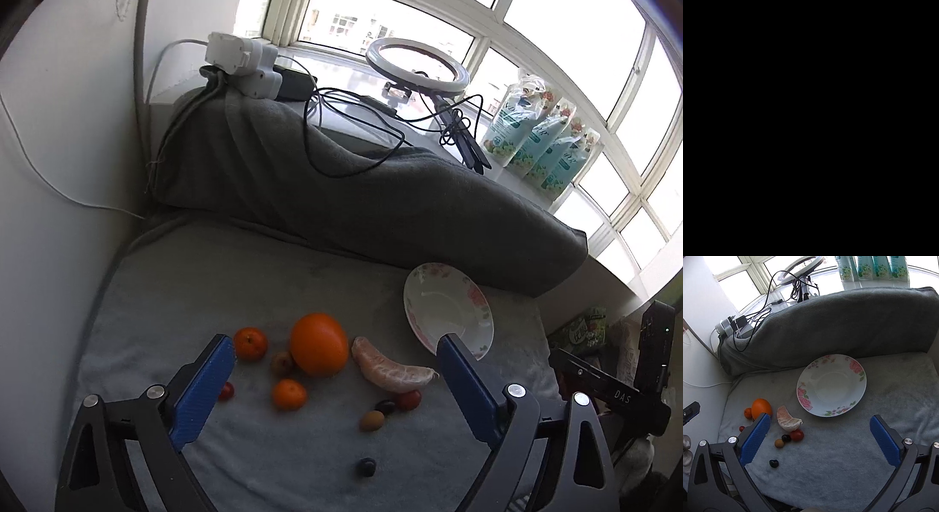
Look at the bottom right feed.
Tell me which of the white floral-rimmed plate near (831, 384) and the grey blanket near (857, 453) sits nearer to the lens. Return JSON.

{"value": "grey blanket"}

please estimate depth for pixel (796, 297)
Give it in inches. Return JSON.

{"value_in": 11.0}

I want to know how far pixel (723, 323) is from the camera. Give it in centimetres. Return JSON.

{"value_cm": 33.2}

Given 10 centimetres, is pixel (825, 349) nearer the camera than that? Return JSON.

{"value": false}

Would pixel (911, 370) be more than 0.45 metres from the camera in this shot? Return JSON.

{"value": false}

